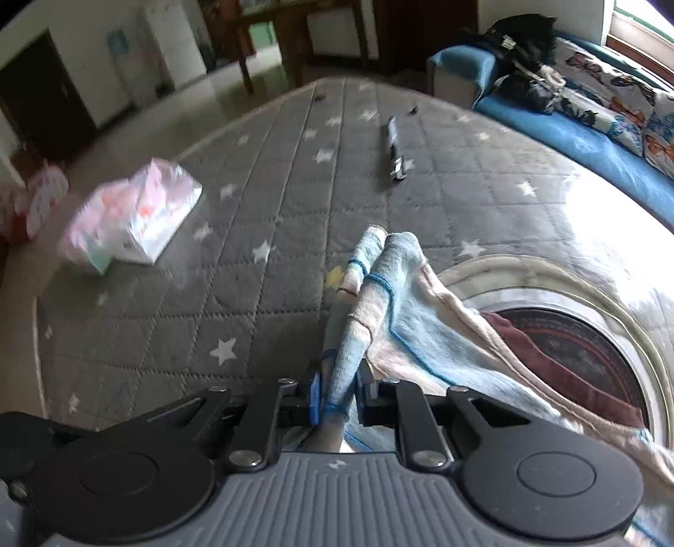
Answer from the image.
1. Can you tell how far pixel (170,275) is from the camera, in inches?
Roughly 11.5in
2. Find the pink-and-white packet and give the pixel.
(135,219)
